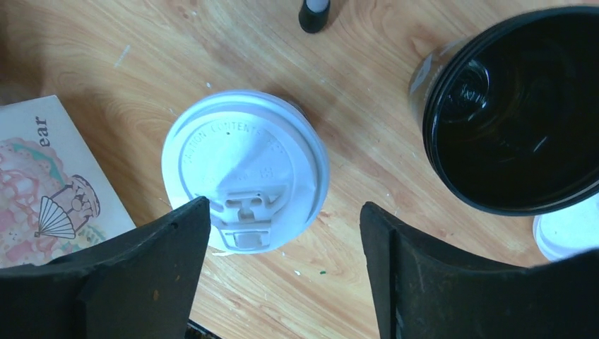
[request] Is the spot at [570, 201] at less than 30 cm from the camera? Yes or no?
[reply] Yes.
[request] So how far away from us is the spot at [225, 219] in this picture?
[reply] ~16.2 cm.
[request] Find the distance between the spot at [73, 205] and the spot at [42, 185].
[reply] ~2.6 cm.
